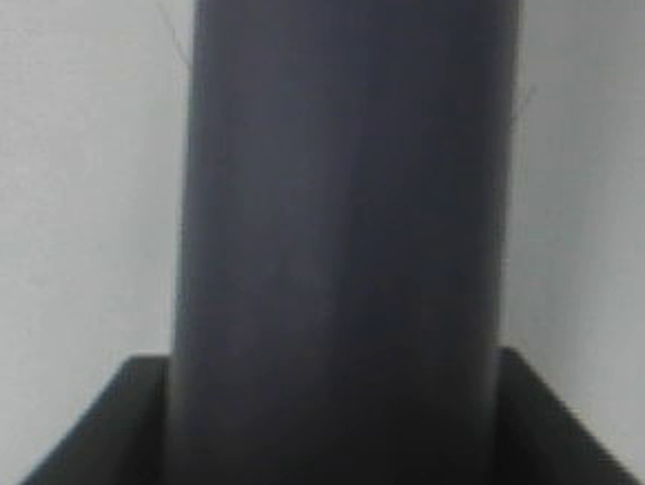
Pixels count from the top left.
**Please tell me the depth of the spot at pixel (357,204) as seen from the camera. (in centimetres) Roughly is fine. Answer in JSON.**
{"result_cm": 8}

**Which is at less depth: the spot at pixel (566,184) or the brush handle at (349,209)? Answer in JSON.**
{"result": "brush handle at (349,209)"}

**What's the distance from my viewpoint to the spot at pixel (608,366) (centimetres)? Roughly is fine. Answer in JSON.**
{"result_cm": 24}

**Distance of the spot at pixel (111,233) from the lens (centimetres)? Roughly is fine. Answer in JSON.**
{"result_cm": 23}

